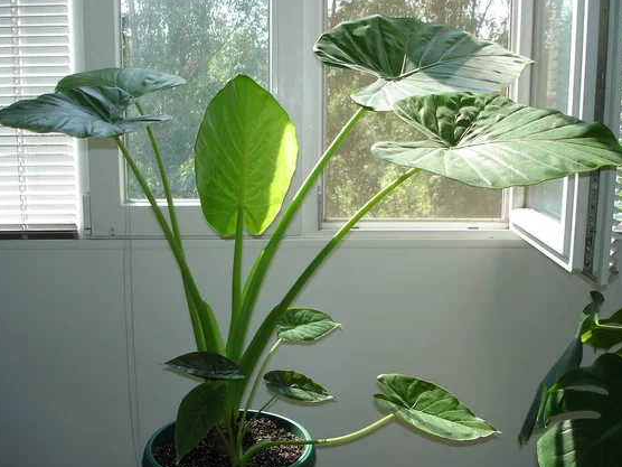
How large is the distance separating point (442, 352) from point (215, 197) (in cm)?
78

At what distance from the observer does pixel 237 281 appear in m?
1.08

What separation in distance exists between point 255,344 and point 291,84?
735mm

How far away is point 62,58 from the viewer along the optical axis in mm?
1541

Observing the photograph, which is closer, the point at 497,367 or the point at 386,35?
the point at 386,35

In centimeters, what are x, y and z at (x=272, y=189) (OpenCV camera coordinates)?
(-6, -7, 109)

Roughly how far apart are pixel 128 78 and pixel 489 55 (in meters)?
0.62

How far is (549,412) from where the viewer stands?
2.96 ft

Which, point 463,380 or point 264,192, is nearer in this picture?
point 264,192

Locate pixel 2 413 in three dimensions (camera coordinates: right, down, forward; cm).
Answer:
(-76, 44, 160)

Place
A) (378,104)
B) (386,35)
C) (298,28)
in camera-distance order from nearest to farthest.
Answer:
(378,104)
(386,35)
(298,28)

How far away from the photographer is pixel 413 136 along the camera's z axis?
63.6 inches

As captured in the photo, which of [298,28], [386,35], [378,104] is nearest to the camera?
[378,104]

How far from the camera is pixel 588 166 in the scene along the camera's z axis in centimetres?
67

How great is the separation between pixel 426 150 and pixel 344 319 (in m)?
0.88

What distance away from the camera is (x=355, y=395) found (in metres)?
1.58

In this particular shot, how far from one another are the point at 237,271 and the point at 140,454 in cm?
76

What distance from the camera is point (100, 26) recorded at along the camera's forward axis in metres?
1.51

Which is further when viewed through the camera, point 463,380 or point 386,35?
point 463,380

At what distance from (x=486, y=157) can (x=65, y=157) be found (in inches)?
45.6

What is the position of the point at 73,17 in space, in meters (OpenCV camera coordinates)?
(-0.55, -0.50, 1.53)

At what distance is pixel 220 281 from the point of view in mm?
1559

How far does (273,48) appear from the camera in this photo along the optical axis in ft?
5.02
